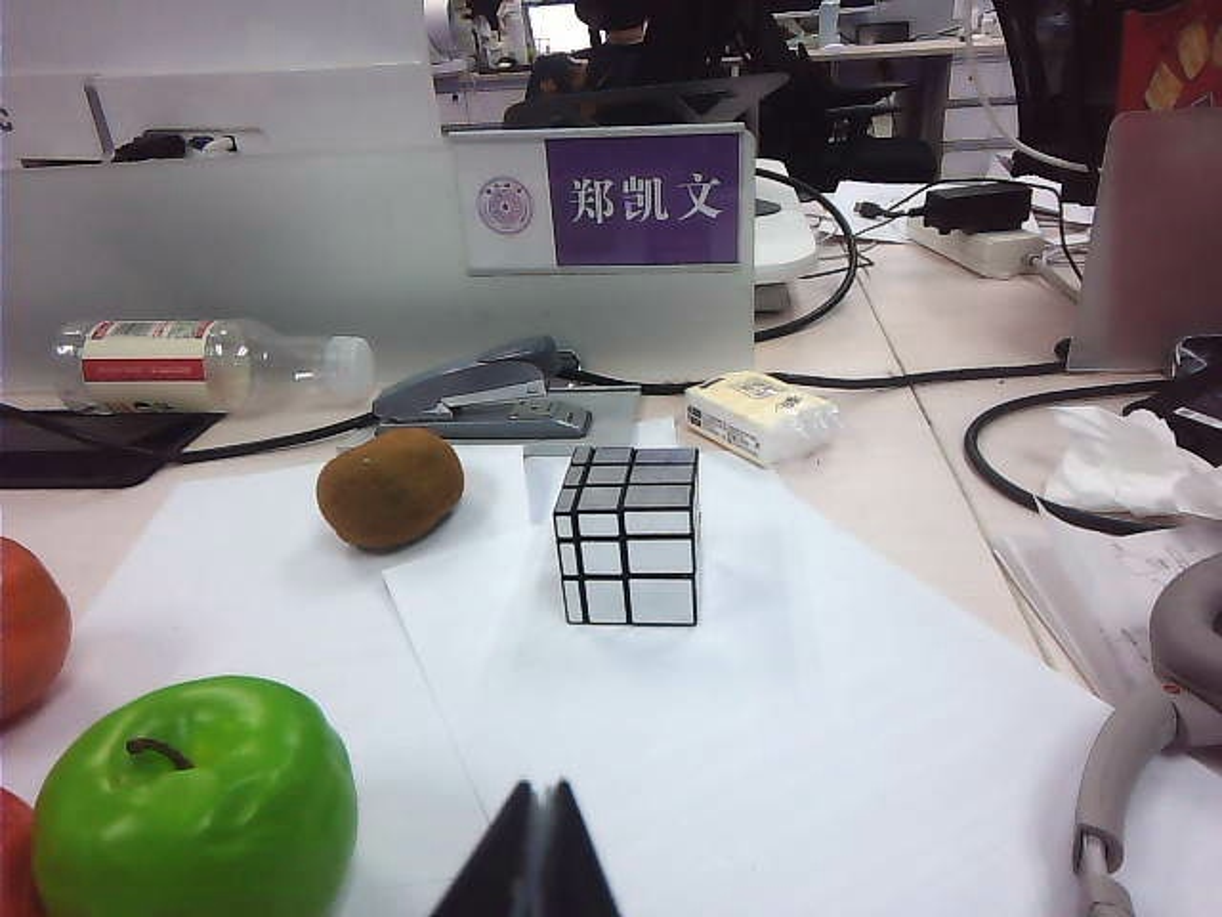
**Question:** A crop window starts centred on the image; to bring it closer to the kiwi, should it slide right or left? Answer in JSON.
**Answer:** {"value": "left"}

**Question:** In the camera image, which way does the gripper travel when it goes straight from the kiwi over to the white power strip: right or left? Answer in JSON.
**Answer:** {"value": "right"}

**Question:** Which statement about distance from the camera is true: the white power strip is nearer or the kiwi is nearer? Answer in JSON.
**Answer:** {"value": "the kiwi is nearer"}

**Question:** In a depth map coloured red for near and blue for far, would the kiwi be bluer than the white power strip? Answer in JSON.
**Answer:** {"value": "no"}

